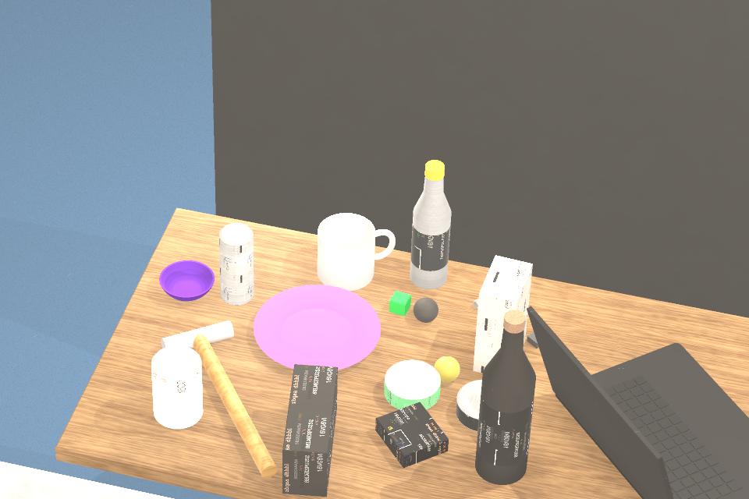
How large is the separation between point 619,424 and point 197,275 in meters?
0.80

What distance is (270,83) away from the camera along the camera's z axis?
3.88 metres

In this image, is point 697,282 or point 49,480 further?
point 697,282

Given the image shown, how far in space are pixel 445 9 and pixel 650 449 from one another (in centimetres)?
90.8

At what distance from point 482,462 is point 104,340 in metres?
1.41

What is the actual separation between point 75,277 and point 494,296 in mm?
1511

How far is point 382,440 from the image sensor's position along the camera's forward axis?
3403mm

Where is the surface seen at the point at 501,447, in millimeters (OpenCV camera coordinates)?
(182, 286, 3291)

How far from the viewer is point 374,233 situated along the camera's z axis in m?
3.62

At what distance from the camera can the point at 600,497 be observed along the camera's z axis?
333.1 centimetres

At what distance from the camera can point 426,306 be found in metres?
3.57

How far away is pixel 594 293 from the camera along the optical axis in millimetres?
3660

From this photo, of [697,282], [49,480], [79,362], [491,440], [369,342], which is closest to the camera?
[49,480]

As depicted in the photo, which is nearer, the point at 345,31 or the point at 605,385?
the point at 605,385

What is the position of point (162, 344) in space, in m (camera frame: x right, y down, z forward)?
(-0.326, 0.146, 3.525)

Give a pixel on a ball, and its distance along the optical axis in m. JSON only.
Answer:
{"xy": [447, 368], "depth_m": 3.472}

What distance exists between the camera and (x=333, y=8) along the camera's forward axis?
374.1 cm

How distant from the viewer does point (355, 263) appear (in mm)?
3612
